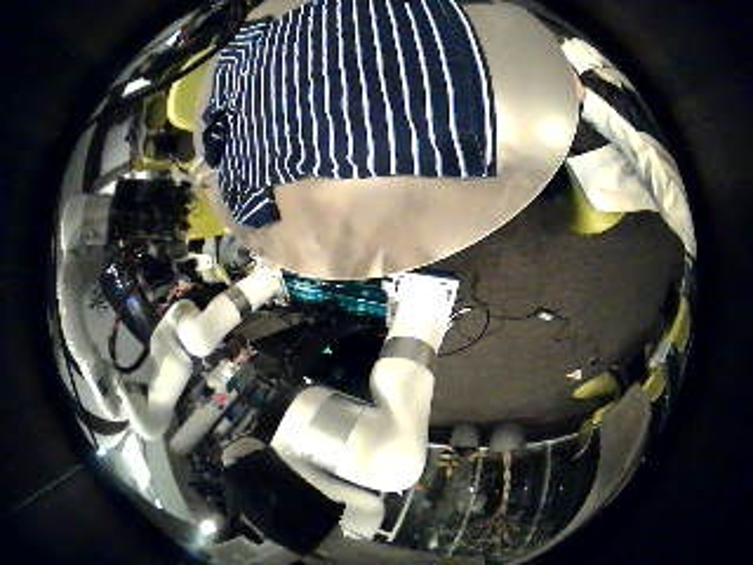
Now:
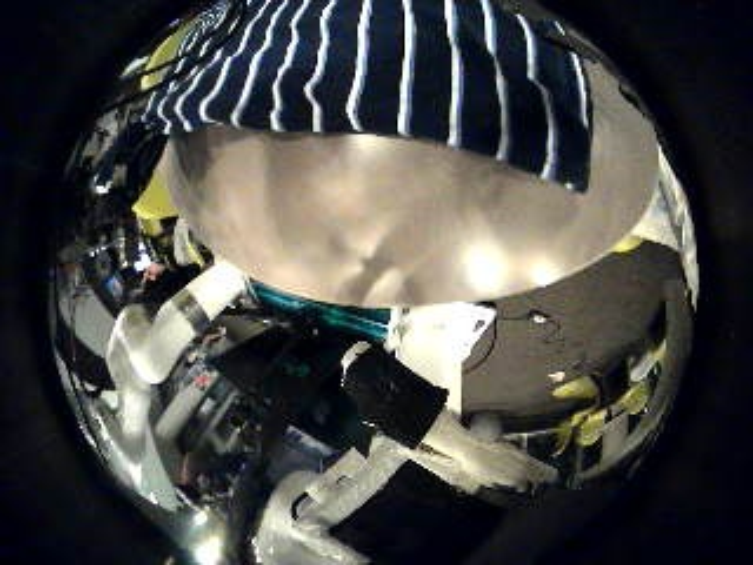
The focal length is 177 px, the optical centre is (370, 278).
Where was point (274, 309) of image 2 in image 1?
[301, 304]
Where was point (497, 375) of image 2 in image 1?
[513, 379]
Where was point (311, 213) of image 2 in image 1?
[333, 226]
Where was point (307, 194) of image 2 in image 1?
[331, 216]
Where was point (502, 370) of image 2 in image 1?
[517, 374]
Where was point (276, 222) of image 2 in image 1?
[313, 232]
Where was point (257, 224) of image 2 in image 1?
[300, 235]
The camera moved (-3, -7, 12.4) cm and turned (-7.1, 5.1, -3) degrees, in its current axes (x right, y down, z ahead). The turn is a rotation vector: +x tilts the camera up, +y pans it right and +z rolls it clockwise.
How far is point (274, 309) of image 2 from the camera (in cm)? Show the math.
In image 1: (301, 304)
Lens distortion: too large to triangulate
Depth by eye ≈ 40.5 cm
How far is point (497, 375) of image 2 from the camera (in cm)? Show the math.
In image 1: (513, 379)
Lens distortion: too large to triangulate
Depth by eye ≈ 131.9 cm
